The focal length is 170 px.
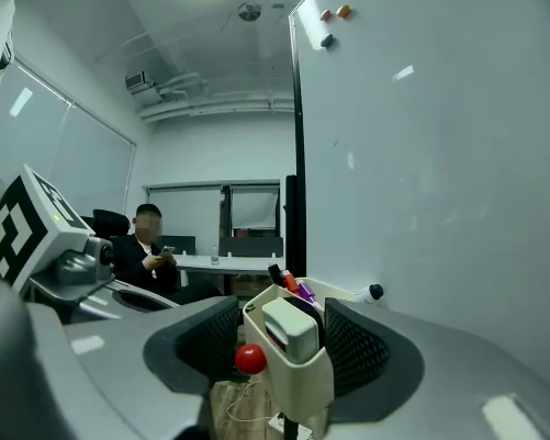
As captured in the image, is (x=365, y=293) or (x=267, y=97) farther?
(x=267, y=97)

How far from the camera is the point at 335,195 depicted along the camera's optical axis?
20.0cm

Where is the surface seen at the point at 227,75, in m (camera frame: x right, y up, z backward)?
(-0.676, 2.012, -1.833)

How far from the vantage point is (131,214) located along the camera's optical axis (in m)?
2.02

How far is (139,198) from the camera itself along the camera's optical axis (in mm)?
2175

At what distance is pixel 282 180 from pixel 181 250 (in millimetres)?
1658

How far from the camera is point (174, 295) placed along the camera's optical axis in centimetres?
85.8

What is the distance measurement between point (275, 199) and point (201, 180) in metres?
1.08

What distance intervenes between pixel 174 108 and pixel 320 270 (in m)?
2.79

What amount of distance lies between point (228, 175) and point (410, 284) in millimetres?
2321

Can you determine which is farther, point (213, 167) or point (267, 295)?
point (213, 167)

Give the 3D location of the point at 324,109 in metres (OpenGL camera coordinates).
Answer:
(0.074, 0.169, -0.218)

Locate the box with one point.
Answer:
[303, 384]

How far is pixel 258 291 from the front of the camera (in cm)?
235.0

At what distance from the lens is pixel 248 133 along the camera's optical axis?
2.21 metres

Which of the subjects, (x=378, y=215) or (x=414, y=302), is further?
(x=378, y=215)

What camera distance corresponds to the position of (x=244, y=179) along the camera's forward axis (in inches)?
86.44

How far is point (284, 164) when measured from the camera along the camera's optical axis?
220.2cm
